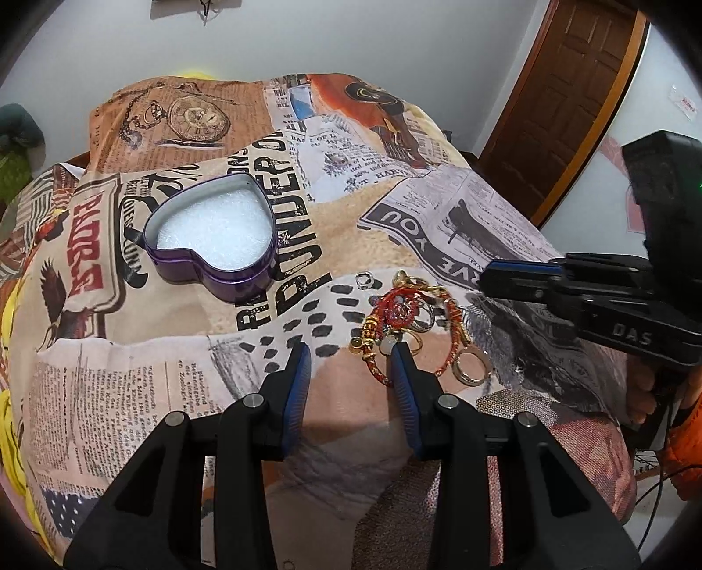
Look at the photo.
Can you tell how far point <435, 198> is from the camera? (in centimeters) Tell me briefly. 23.8 cm, roughly.
Estimate, in the real 3D scene, the distance from the purple heart-shaped tin at <237, 287> to point <450, 155>. (in centimeters) Tell me briefly. Estimated: 53.5 cm.
is the camera less than 310 cm away from point <523, 155> yes
